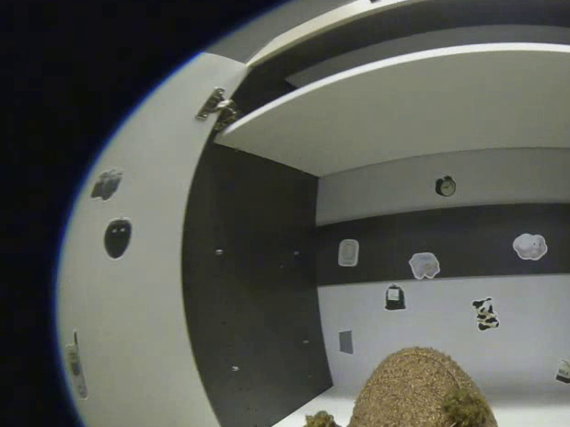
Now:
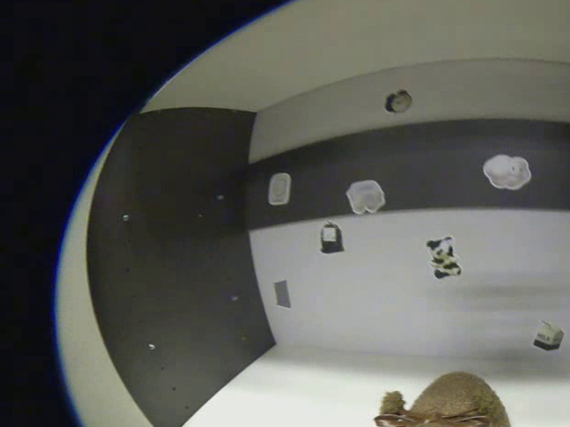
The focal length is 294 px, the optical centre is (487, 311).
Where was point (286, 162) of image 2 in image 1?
[354, 230]
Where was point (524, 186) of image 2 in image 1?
[543, 257]
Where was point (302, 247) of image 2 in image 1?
[368, 303]
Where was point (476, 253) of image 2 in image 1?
[510, 310]
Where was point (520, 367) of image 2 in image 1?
[547, 396]
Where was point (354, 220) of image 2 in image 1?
[415, 284]
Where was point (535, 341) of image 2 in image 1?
[557, 376]
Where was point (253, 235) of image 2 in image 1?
[322, 290]
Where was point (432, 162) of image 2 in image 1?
[475, 240]
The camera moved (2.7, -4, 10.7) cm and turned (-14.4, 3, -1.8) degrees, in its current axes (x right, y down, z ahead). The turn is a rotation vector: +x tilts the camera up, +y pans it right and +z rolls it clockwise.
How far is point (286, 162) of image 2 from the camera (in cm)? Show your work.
In image 1: (354, 230)
Lens distortion: too large to triangulate
Depth by eye ≈ 28.7 cm
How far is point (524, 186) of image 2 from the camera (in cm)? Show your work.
In image 1: (543, 257)
Lens distortion: too large to triangulate
Depth by eye ≈ 30.2 cm
